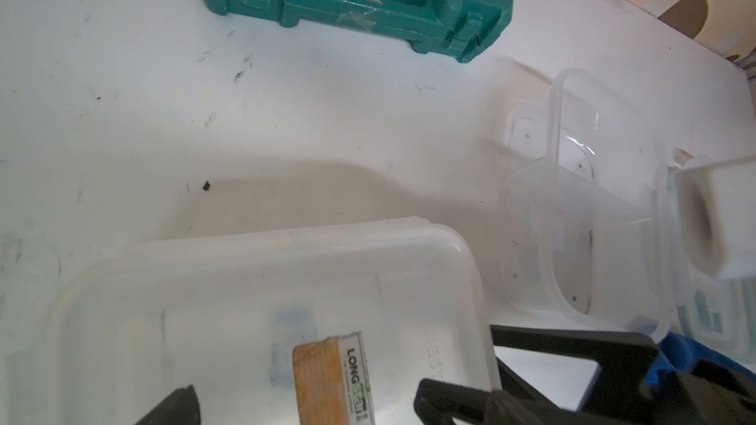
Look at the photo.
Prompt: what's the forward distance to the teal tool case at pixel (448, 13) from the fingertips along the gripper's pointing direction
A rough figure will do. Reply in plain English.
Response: Only counting the approach direction, the teal tool case at pixel (448, 13) is forward of the fingertip plane by 0.20 m.

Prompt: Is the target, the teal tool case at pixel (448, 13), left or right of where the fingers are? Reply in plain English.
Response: The teal tool case at pixel (448, 13) is positioned to the gripper's right.

